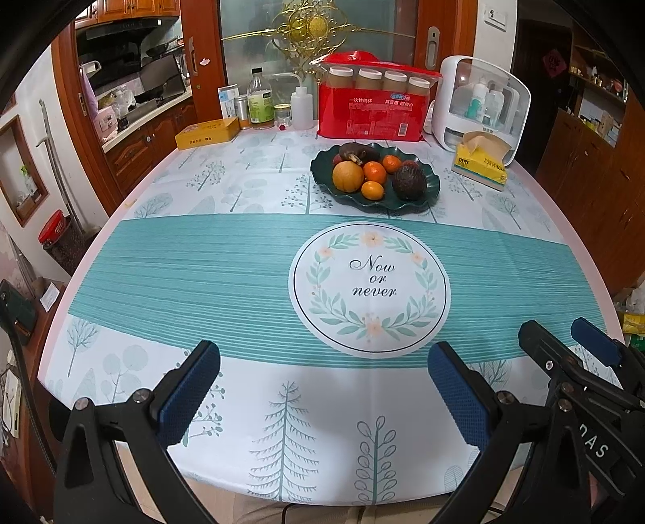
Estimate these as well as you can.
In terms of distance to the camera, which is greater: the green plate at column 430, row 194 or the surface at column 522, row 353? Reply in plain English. In terms of distance to the camera, between the green plate at column 430, row 194 and the surface at column 522, row 353 the larger belongs to the green plate at column 430, row 194.
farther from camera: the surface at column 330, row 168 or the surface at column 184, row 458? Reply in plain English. Between the surface at column 330, row 168 and the surface at column 184, row 458, the more distant from the lens is the surface at column 330, row 168.
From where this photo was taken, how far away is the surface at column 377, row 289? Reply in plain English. The distance between the lens and the surface at column 377, row 289 is 11.4 inches.
